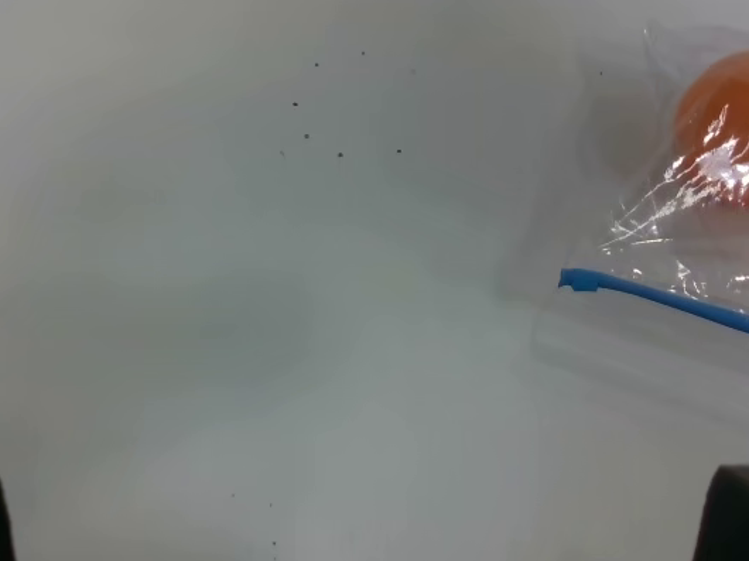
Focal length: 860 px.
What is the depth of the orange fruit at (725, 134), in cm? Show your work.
Physical span ≈ 7.7 cm
Endpoints: (725, 58), (725, 204)
Span in the image = 204 − 58 = 146 px
Depth = focal length × physical span ÷ span in the image = 860 × 7.7 ÷ 146 = 45.4 cm
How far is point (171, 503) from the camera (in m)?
0.394
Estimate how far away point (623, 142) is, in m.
0.479
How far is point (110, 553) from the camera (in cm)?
38.5
